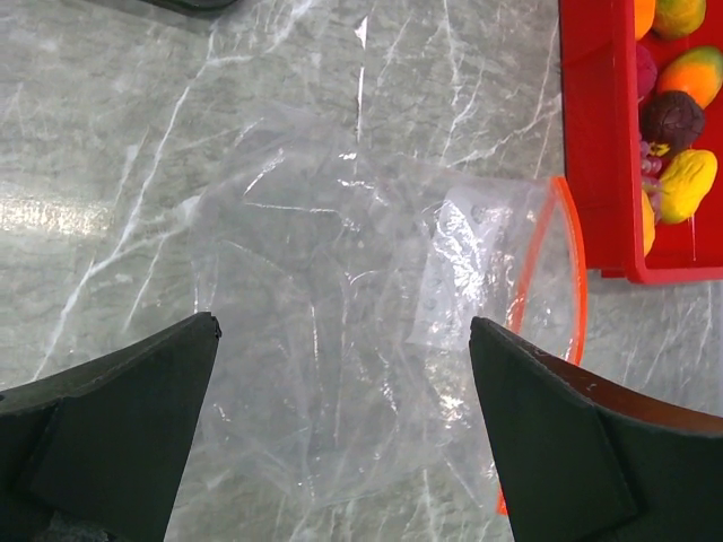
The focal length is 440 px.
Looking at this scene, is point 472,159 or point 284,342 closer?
point 284,342

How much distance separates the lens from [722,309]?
617mm

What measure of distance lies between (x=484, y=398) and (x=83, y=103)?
0.257 m

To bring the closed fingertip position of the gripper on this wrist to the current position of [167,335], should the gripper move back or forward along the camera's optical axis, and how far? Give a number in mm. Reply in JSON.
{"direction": "back", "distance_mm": 33}

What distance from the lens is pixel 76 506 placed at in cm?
7.8

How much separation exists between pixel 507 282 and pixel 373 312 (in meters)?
0.145

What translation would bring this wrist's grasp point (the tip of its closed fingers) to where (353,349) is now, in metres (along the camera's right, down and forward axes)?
(0.001, 0.038, 0.174)

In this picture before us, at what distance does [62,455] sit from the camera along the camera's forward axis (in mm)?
73

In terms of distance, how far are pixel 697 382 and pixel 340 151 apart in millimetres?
576

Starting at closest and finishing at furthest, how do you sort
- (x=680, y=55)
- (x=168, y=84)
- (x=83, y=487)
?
(x=83, y=487)
(x=168, y=84)
(x=680, y=55)

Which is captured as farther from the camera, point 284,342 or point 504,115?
point 504,115

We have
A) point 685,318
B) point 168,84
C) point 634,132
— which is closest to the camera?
point 168,84

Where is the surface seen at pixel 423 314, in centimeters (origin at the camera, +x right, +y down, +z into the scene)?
(5.1, 3.3, 35.6)

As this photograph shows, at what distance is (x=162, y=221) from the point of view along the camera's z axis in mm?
262

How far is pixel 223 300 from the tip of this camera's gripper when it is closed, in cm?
15.2

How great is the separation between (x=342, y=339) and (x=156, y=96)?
7.74 inches

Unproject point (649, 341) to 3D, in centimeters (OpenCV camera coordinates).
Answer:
(34.4, 8.1, 52.1)

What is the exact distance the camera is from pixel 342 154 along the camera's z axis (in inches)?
12.69

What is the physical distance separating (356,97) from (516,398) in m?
0.278

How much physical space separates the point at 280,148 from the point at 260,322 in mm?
118

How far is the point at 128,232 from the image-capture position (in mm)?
253

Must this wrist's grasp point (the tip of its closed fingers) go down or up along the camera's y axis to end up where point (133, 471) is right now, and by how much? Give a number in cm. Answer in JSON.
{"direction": "down", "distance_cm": 2.6}

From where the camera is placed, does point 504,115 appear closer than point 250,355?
No

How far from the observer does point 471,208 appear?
1.261 feet

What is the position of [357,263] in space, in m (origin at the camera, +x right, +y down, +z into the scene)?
(-0.002, -0.008, 0.327)

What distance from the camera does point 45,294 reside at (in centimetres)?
23.3

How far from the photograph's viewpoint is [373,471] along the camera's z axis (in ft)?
1.085
